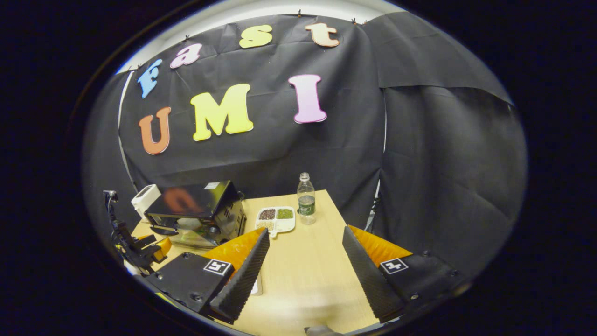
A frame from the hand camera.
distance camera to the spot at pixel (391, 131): 726 millimeters
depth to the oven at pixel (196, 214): 321 millimeters
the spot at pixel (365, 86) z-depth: 671 millimeters
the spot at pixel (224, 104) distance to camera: 639 millimeters
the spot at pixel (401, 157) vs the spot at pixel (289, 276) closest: The spot at pixel (289, 276)
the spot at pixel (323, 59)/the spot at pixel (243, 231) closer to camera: The spot at pixel (243, 231)
